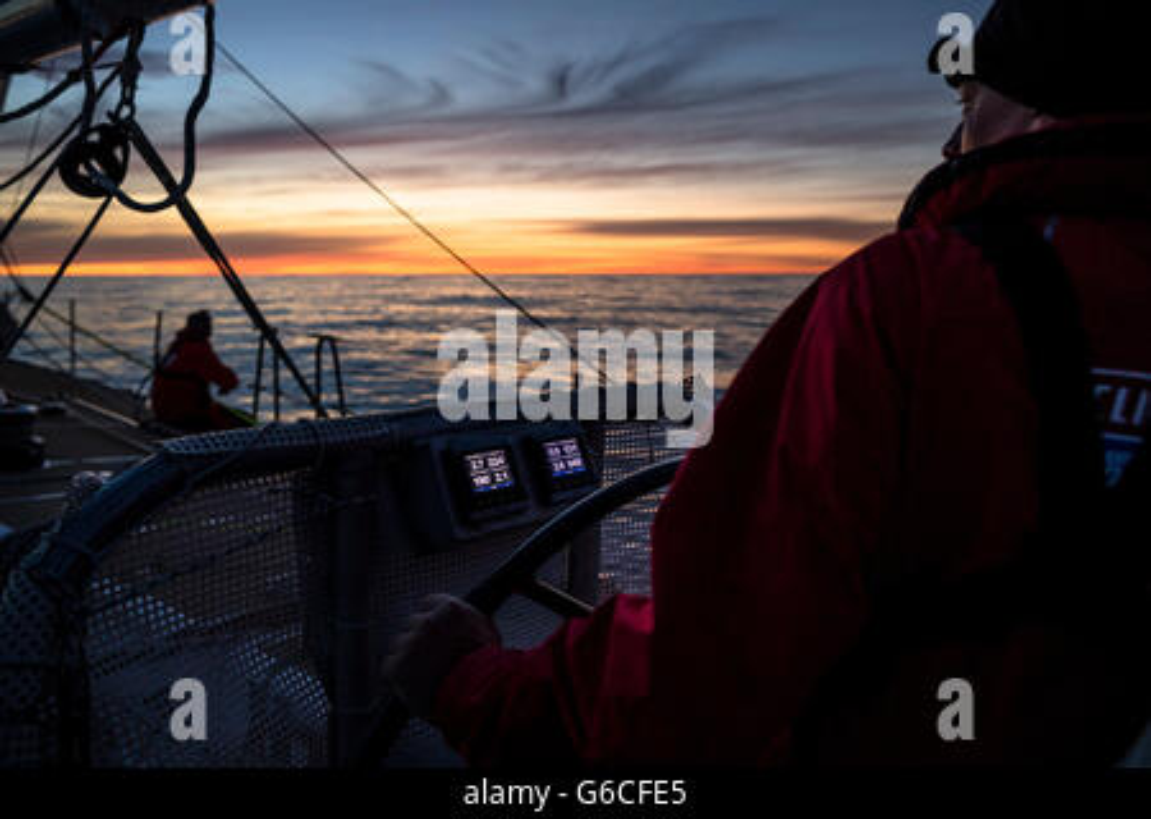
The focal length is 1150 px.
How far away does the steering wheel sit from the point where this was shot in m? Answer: about 2.08 meters
